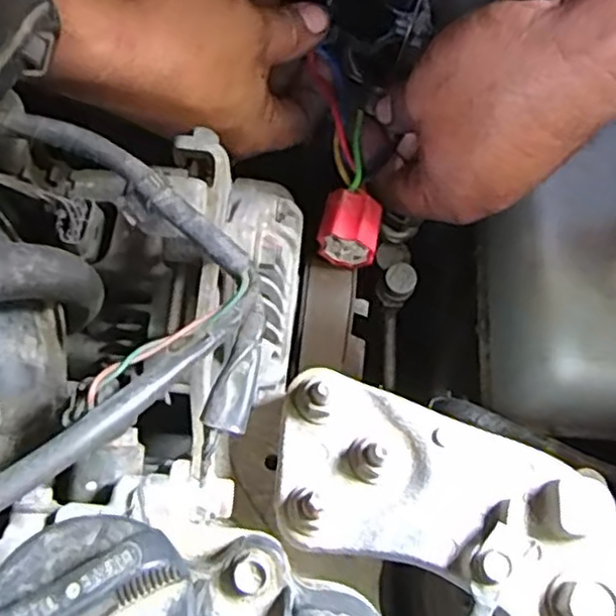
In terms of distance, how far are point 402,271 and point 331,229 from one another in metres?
0.081

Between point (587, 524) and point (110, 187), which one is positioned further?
point (110, 187)

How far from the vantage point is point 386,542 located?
0.827 feet

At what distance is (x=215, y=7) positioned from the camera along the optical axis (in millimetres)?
310

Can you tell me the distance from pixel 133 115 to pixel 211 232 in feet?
0.350

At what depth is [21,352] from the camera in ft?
0.752

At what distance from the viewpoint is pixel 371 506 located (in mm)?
260

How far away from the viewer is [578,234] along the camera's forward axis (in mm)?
352

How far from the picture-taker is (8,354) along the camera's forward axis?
0.743 ft

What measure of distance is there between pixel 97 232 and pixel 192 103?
73 millimetres

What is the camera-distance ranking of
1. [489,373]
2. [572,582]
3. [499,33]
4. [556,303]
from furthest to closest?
1. [489,373]
2. [556,303]
3. [499,33]
4. [572,582]

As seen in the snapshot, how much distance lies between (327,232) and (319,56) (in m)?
0.112

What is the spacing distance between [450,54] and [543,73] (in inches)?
1.70

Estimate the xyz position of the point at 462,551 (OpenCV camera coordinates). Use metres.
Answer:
(0.054, 0.086, 0.246)

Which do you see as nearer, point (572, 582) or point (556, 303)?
point (572, 582)

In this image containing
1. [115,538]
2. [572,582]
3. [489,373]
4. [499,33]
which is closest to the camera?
[115,538]

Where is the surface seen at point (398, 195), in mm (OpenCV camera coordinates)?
(45, -56, 353)

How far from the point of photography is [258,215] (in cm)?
32.1

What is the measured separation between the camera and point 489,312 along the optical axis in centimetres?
40.1

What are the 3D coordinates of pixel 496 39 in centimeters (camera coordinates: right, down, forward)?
(7.2, -10.2, 27.8)

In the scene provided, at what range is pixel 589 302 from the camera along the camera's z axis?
334 millimetres

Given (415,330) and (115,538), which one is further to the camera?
(415,330)

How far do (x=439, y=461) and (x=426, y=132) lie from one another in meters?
0.144
